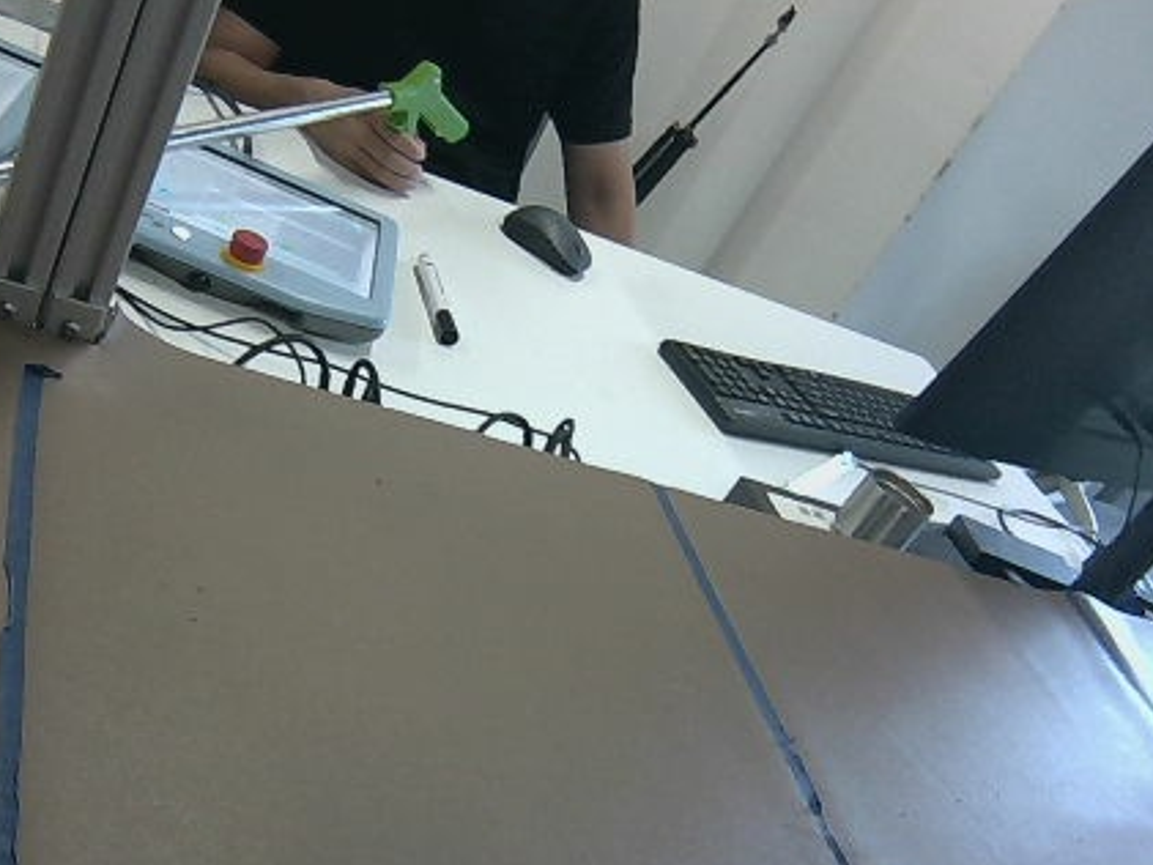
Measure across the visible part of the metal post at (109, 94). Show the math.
Actual span ≈ 5.9 cm
Edges: (42, 71), (174, 117)
Span in pixels = √((174 − 42)² + (117 − 71)²) = 140 px
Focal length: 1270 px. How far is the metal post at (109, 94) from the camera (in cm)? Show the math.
Distance = focal length × actual span ÷ span in pixels = 1270 × 5.9 ÷ 140 = 53.5 cm
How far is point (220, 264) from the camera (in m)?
0.955
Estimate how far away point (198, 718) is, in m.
0.500
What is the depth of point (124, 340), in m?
0.679
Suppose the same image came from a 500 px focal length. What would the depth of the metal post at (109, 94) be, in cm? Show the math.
Distance = focal length × actual span ÷ span in pixels = 500 × 5.9 ÷ 140 = 21.1 cm
